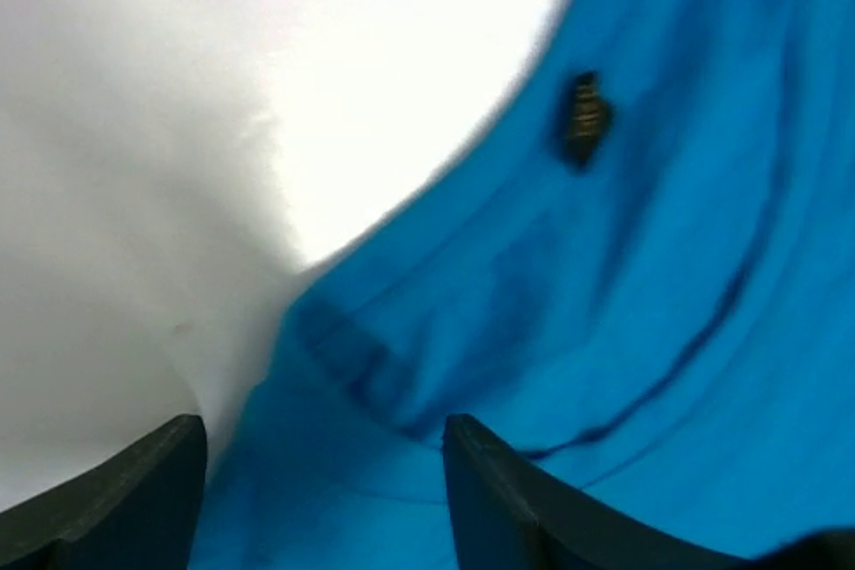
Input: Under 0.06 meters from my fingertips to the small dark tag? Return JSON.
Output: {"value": false}
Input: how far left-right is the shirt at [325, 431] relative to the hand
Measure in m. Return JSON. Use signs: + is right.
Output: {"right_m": 0.001}
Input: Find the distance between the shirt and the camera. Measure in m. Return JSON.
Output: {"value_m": 0.160}
